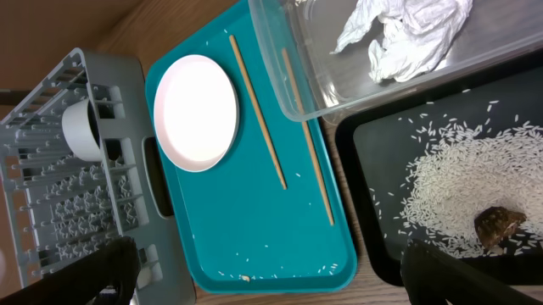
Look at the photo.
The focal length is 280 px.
Measured from the camera, the farther of the point at (311, 34) and the point at (239, 47) is the point at (239, 47).
The point at (268, 252) lies at roughly 16.1 inches from the camera.
The camera's distance to the point at (273, 166) comes out to 15.5 inches.
The range from the camera to the point at (91, 174) is 24.6 inches.
The distance separating the point at (91, 174) and the point at (239, 47) is roughly 18.6 inches.
